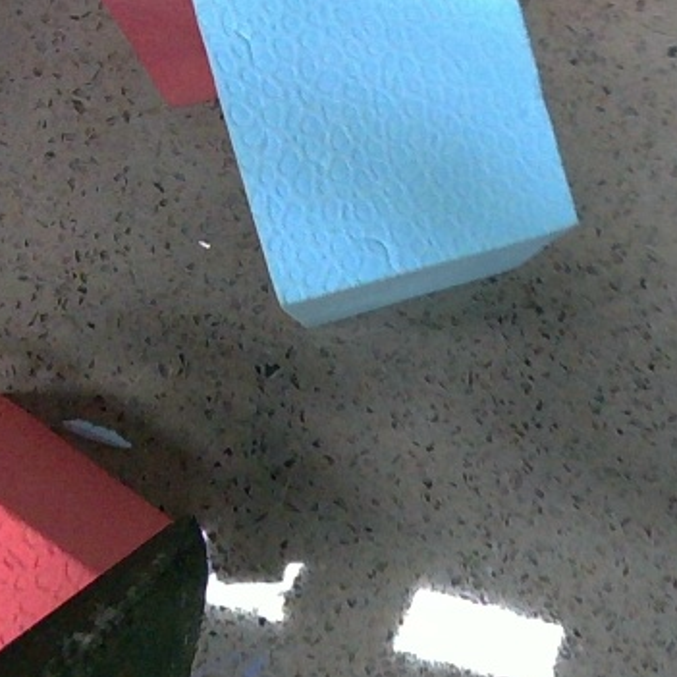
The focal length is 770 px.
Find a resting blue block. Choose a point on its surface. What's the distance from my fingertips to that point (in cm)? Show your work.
Where the fingertips would meet: at (530, 548), depth ≈ 10.2 cm
Resting blue block: at (379, 78), depth ≈ 13.6 cm
Ahead = object depth - fingertip depth = 13.6 - 10.2 = 3.4 cm
Right of the fingertips ≈ -2.3 cm
Down from the fingertips ≈ -7.7 cm
Total distance = √(ahead² + right² + down²) = √(3.4² + (-2.3)² + (-7.7)²) = 8.7 cm
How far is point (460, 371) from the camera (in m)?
0.199
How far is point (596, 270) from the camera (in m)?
0.205
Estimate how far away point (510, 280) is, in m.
0.202
